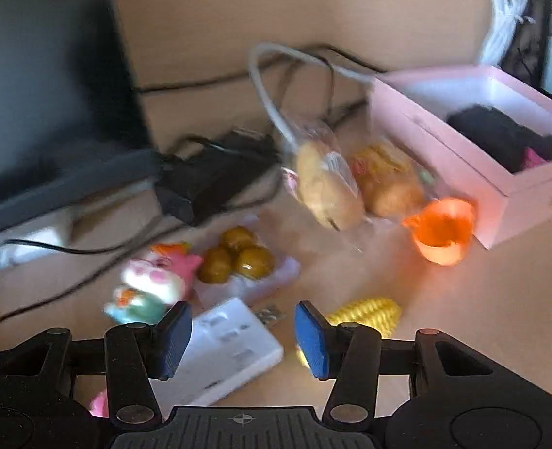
Hey, which is nearer the camera, the white block at column 226, row 349 or the black adapter at column 202, row 187?
a) the white block
b) the black adapter
a)
please estimate depth for pixel column 121, row 19
a) 267 millimetres
b) 499 millimetres
a)
What's the z-distance of pixel column 115, row 389 from the camera?
a) 32 millimetres
b) 16 millimetres
c) 65 millimetres
c)
Tell me the distance from the viewpoint to pixel column 19, row 179.
a) 302 millimetres
b) 179 millimetres
b)
depth of pixel column 150, row 75 relative to pixel column 433, row 323, how much more
a) 96 millimetres
b) 66 millimetres
a)
